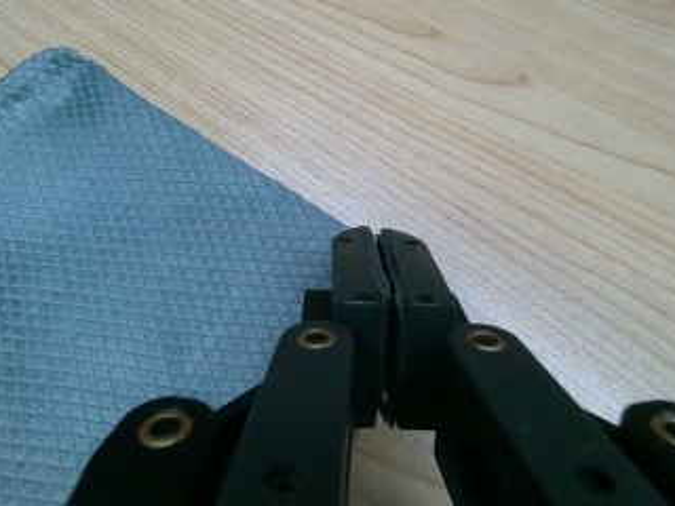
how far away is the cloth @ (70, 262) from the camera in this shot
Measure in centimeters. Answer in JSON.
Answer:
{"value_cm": 11.3}
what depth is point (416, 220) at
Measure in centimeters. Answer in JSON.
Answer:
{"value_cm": 12.3}
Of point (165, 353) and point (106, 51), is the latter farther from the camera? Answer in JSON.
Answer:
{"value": true}
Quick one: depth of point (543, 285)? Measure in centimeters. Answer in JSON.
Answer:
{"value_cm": 11.6}
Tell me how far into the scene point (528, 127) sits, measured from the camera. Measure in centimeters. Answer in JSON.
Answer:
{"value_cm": 13.7}
